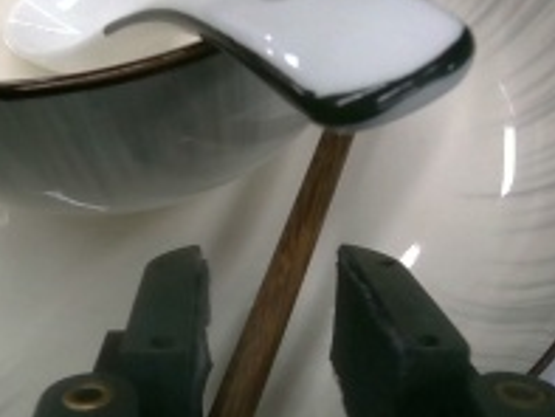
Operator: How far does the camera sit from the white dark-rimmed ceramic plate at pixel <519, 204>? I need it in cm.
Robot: Roughly 14.0 centimeters from the viewpoint.
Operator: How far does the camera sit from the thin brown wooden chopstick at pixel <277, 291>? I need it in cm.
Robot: Roughly 10.9 centimeters from the viewpoint.
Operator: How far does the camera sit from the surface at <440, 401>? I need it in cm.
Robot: Roughly 7.3 centimeters from the viewpoint.
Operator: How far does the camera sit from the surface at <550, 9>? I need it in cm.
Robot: Roughly 15.3 centimeters from the viewpoint.
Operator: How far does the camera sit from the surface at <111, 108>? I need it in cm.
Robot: Roughly 7.9 centimeters from the viewpoint.
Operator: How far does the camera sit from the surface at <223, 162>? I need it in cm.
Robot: Roughly 10.0 centimeters from the viewpoint.
